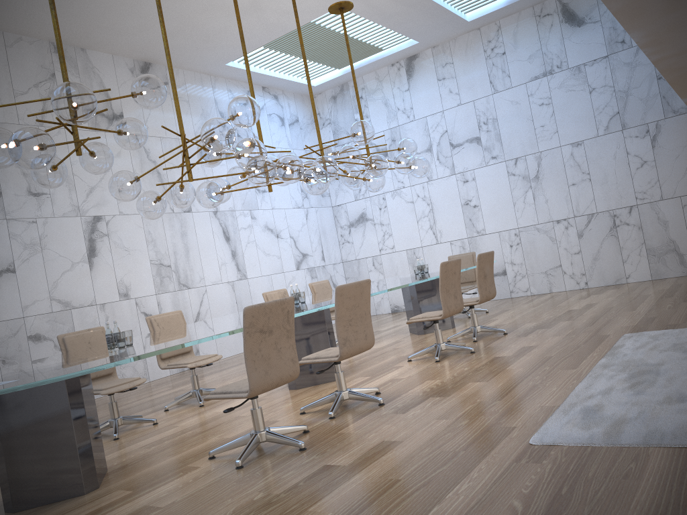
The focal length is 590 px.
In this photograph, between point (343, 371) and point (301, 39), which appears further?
point (301, 39)

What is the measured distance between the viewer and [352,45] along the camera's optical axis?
10.9 meters

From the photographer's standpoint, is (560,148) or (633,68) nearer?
(633,68)

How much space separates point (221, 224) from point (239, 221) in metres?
0.47

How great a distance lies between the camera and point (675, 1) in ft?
13.4

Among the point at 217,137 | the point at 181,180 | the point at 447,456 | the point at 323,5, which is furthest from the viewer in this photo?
the point at 323,5

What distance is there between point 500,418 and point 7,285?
20.6 ft

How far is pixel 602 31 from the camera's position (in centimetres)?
977

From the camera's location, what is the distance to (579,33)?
9.96m

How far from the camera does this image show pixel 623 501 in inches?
93.2

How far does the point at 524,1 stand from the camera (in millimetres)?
10053

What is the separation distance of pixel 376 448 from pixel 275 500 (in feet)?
2.55

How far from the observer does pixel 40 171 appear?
4.84 metres

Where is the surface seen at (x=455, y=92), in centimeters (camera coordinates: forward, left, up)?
(1130, -213, 314)

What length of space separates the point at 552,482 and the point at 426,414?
155 cm

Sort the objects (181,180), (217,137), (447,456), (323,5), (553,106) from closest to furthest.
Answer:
(447,456) < (217,137) < (181,180) < (323,5) < (553,106)

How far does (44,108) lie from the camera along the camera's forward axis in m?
8.10

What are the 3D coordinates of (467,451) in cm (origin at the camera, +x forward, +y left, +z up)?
(327, -68, -107)

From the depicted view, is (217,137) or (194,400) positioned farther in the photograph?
(194,400)

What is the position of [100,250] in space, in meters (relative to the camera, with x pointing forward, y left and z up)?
(8.43, 3.45, 0.10)

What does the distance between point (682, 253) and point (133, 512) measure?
357 inches

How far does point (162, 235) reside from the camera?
30.6ft

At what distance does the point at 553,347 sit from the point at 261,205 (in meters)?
6.91
